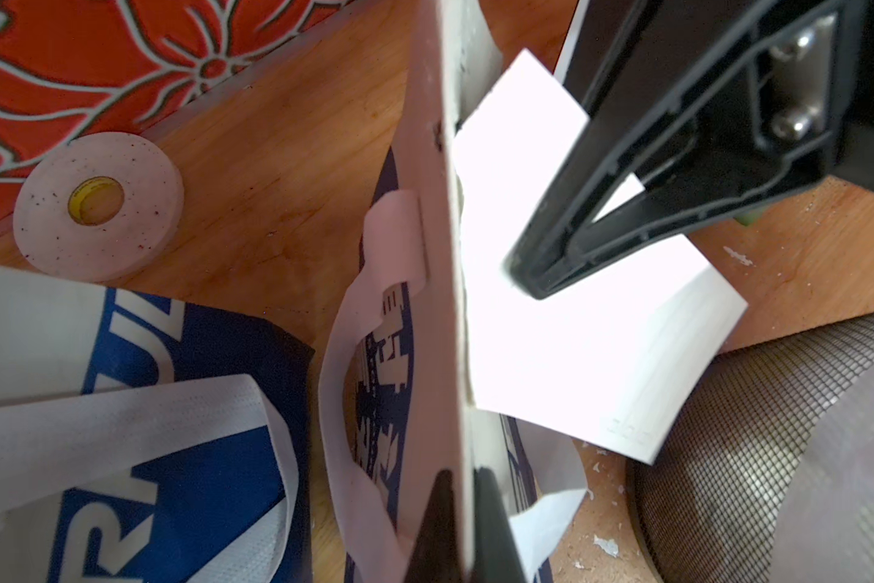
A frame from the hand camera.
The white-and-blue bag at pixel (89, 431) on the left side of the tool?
Yes.
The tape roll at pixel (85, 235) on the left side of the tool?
Yes.
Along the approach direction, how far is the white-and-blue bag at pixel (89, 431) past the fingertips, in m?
Around 0.029 m forward.
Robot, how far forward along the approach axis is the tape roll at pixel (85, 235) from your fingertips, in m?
0.236 m from the fingertips.
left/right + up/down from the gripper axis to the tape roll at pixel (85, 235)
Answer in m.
It's 0.301 m left and 0.044 m down in the gripper's frame.
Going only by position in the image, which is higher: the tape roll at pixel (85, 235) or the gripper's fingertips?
The tape roll at pixel (85, 235) is higher in the image.
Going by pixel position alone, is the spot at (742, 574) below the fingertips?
Yes.
